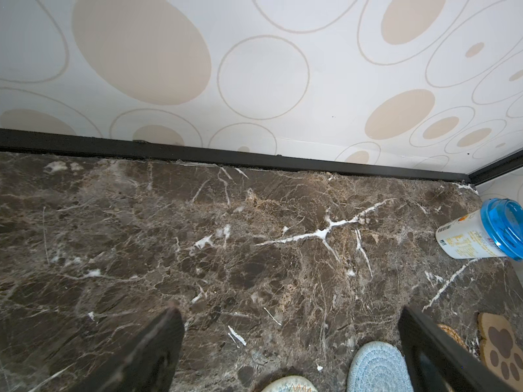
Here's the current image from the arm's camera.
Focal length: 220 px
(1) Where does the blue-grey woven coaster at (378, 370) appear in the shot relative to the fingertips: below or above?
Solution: below
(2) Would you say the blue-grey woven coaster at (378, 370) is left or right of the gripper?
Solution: right
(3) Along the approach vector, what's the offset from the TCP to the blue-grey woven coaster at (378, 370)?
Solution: 3.5 inches
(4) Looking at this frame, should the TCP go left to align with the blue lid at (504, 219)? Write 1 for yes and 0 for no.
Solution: 0
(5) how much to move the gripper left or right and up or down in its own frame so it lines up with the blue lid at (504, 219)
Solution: right: 12.8 inches; down: 3.7 inches
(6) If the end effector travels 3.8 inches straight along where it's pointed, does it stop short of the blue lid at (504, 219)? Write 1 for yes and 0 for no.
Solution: 1
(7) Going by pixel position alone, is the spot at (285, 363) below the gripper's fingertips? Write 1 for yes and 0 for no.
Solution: 1
